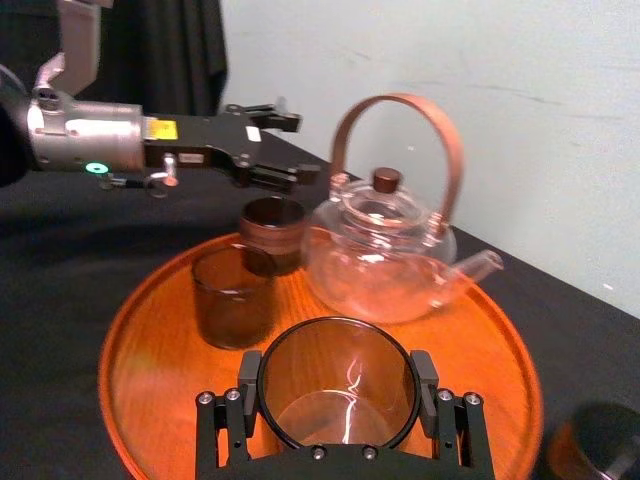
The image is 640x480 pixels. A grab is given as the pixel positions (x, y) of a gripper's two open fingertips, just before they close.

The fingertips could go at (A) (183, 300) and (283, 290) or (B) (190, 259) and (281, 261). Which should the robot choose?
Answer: A

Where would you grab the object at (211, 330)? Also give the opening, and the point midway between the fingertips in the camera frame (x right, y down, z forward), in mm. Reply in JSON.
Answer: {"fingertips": [[180, 298], [287, 291]], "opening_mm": 87, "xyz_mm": [-72, 41, 327]}

